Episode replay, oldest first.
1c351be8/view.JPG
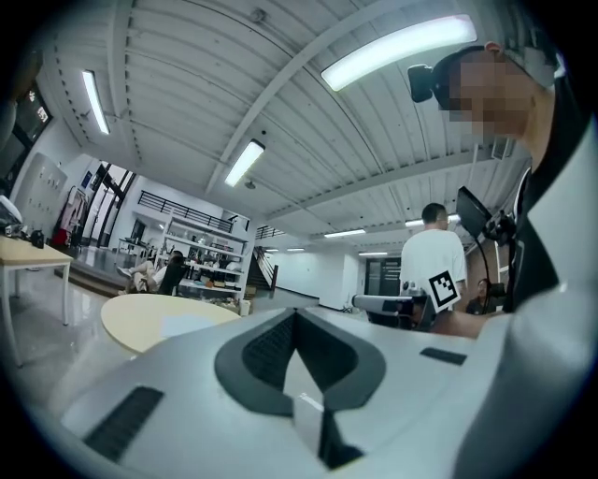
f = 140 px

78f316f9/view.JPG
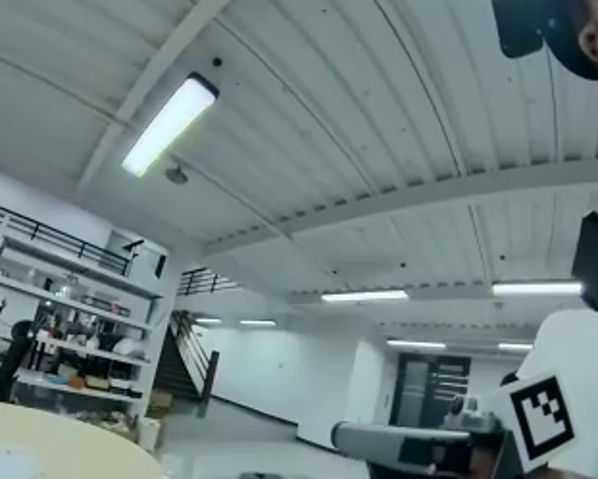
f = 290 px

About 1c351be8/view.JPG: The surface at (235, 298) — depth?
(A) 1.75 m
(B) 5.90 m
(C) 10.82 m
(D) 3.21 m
D
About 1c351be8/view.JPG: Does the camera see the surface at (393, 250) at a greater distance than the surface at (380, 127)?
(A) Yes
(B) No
A
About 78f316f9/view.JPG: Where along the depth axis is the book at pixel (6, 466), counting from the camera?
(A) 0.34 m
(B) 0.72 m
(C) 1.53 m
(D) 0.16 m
A
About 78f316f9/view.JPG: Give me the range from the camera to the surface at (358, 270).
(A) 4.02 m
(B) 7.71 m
A
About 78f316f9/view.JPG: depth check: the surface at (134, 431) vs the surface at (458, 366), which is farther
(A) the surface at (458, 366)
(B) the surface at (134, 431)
A
